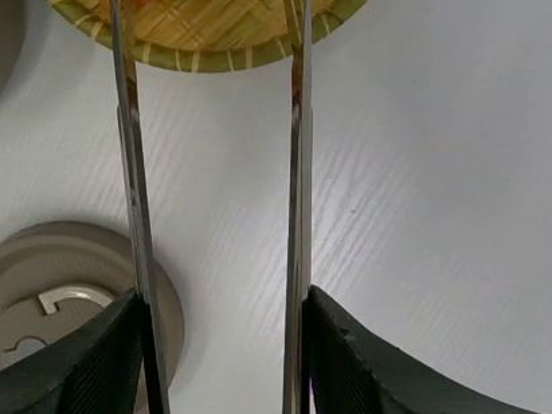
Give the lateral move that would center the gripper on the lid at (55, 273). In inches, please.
Looks like 3.4 inches left.
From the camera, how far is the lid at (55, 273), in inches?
The camera is 10.2 inches from the lid at (55, 273).
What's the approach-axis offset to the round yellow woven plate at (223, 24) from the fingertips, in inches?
4.9 inches or so.
